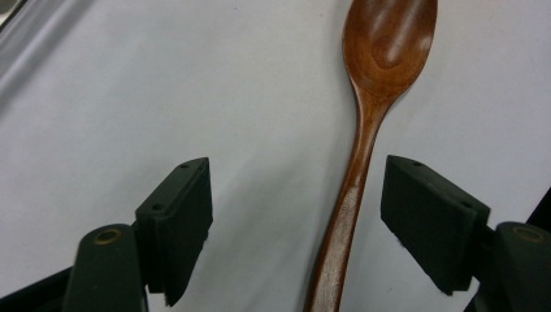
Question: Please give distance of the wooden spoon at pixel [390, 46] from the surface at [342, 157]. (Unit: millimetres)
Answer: 56 mm

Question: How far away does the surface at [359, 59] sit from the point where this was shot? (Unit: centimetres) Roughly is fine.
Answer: 13 cm

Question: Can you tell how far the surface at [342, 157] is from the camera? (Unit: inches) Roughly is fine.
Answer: 5 in

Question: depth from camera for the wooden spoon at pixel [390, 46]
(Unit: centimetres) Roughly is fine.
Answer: 13 cm

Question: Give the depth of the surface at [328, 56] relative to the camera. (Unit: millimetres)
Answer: 139 mm

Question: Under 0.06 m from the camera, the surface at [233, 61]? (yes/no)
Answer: No

